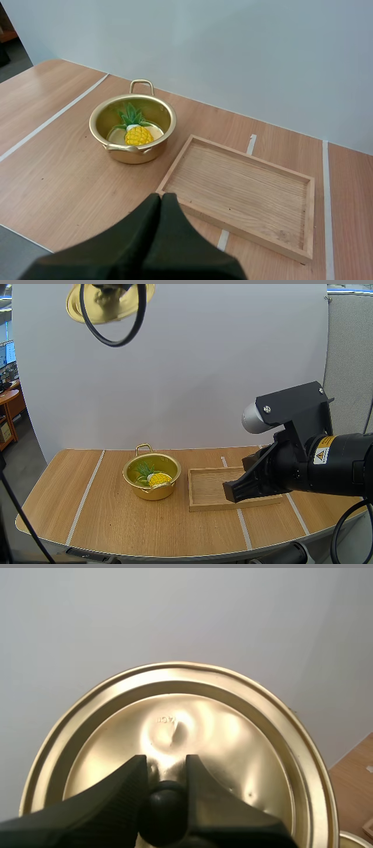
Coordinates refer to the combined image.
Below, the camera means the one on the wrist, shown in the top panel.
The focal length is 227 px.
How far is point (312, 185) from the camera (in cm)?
41.9
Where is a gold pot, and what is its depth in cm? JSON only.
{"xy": [123, 155], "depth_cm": 41.3}
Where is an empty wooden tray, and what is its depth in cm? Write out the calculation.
Pixel: (242, 193)
Opposite edges: (172, 164), (313, 223)
Apparent size = √((313 − 172)² + (223 − 164)²) = 153 px
Physical size ≈ 26.0 cm
Distance from the camera = focal length × physical size / apparent size = 227 × 26.0 / 153 = 38.6 cm
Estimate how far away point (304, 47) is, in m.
0.42
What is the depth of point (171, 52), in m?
0.54
